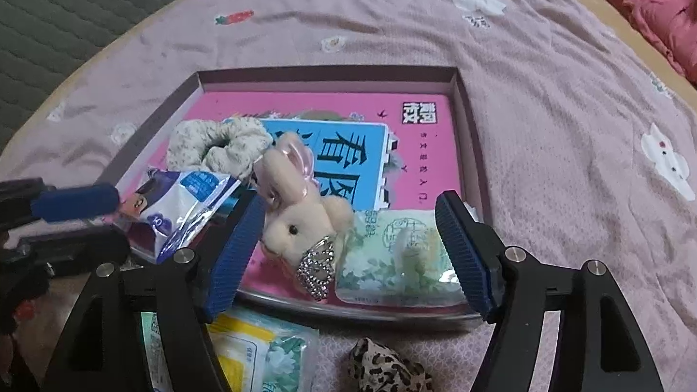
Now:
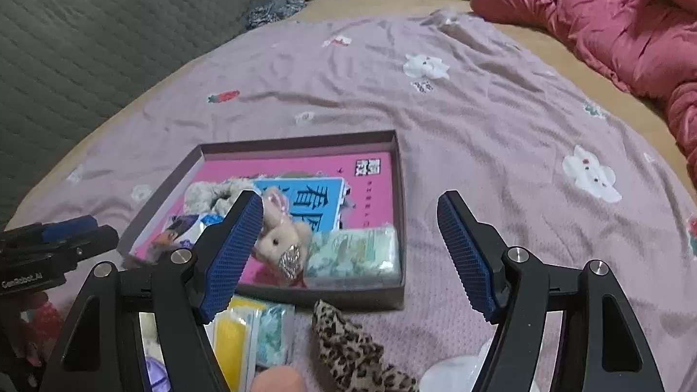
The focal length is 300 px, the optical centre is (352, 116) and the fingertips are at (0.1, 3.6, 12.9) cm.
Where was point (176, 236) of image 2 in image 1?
[145, 205]
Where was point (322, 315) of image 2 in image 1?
[374, 369]
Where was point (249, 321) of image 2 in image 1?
[250, 357]
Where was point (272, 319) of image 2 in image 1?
[286, 357]
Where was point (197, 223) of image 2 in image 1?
[176, 185]
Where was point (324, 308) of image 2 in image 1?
[377, 358]
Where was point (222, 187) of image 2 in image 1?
[219, 129]
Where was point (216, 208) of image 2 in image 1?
[208, 160]
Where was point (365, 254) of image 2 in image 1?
[438, 259]
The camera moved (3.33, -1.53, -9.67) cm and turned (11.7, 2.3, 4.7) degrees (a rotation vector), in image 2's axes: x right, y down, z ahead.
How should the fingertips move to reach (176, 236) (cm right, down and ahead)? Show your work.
In image 1: (145, 205)
Lens distortion: too large to triangulate
Estimated depth ≈ 22.4 cm
Right of the camera ≈ -16.1 cm
Down from the camera ≈ 11.0 cm
From the fingertips = (right, down, depth) − fingertips = (-16.1, 11.0, 22.4) − (0.1, 3.6, 12.9) = (-16.2, 7.4, 9.5) cm
Between the fingers? no
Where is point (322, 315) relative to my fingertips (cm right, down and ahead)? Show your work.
In image 1: (374, 369)
Lens distortion: too large to triangulate
Estimated depth ≈ 16.1 cm
Right of the camera ≈ -1.9 cm
Down from the camera ≈ 12.8 cm
From the fingertips = (right, down, depth) − fingertips = (-1.9, 12.8, 16.1) − (0.1, 3.6, 12.9) = (-2.0, 9.2, 3.2) cm
Between the fingers? no
